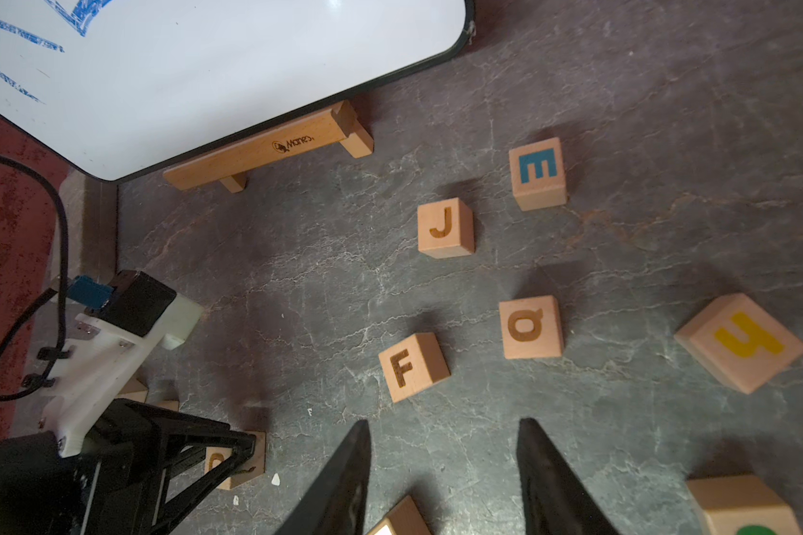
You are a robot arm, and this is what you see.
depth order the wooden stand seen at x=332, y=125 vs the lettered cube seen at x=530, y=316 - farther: The wooden stand.
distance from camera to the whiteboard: 9.1 inches.
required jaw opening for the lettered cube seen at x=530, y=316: 1.2 inches.
